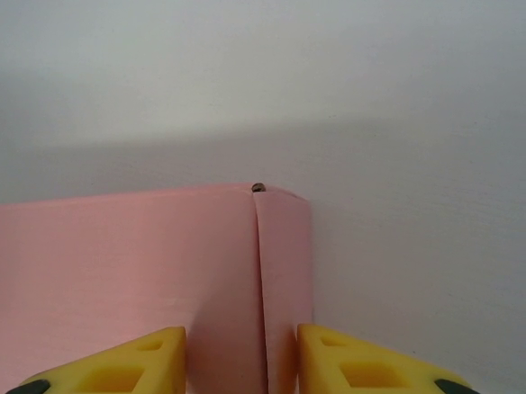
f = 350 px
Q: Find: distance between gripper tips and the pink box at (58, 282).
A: 6.1 cm
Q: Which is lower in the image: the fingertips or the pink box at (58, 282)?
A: the fingertips
